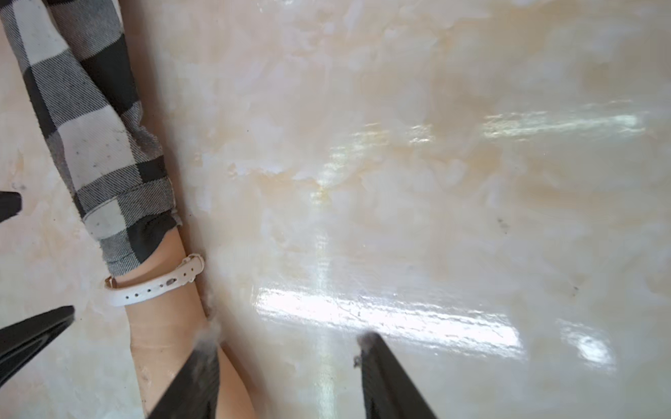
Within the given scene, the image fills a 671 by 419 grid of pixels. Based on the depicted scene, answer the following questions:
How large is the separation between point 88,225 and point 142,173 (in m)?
0.046

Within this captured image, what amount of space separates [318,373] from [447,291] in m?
0.089

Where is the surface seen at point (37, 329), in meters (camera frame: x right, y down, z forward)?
(-0.123, 0.047, 0.129)

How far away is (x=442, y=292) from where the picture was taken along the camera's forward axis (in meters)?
0.188

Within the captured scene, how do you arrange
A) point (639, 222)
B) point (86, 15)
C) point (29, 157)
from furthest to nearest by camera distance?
point (29, 157) > point (86, 15) > point (639, 222)

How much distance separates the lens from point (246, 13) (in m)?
0.187

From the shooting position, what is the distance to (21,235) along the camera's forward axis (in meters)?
0.289

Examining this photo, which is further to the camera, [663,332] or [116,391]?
[116,391]

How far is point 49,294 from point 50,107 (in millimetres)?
197

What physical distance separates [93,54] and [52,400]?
324 millimetres

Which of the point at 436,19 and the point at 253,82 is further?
the point at 253,82

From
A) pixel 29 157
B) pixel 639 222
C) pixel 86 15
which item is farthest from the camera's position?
pixel 29 157

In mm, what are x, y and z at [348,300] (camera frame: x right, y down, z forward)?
(6, 46, 202)

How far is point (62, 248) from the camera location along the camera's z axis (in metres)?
0.272

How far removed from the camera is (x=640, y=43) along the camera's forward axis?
148mm

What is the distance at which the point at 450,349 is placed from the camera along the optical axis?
0.192 metres

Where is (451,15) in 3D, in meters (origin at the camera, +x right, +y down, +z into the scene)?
(0.053, -0.085, 0.162)

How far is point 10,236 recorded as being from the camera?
295mm

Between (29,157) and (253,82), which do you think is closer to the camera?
(253,82)

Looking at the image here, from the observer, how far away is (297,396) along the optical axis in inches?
8.80

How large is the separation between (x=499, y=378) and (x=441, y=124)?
11.7 cm

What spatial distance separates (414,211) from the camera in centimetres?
18.3

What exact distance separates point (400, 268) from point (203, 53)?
0.168 metres
